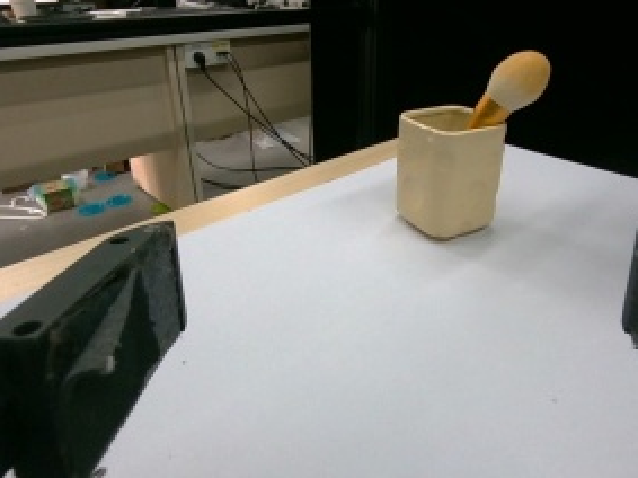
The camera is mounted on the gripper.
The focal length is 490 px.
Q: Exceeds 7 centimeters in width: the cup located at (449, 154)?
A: yes
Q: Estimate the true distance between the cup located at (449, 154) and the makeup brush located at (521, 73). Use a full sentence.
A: From the cup located at (449, 154) to the makeup brush located at (521, 73) it is 9.2 centimeters.
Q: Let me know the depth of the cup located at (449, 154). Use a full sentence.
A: The cup located at (449, 154) is at a depth of 42.8 centimeters.
